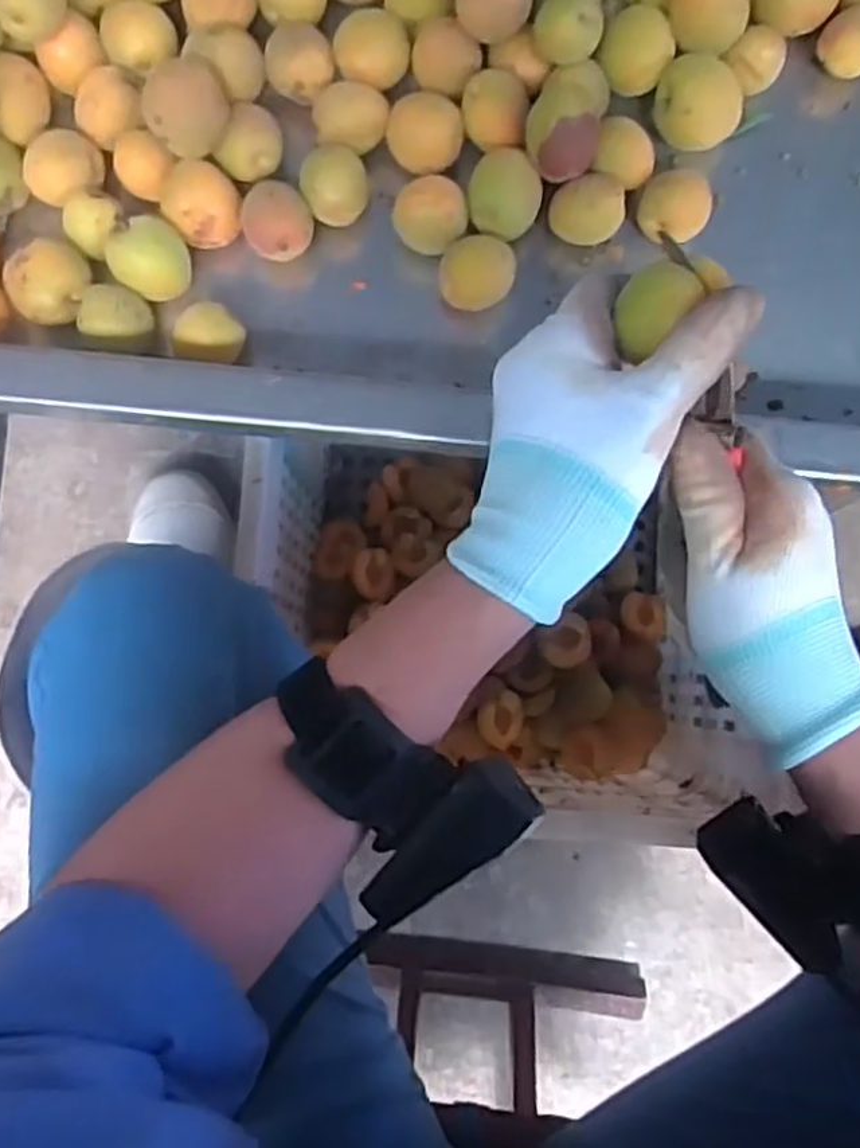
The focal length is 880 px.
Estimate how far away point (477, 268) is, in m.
0.432
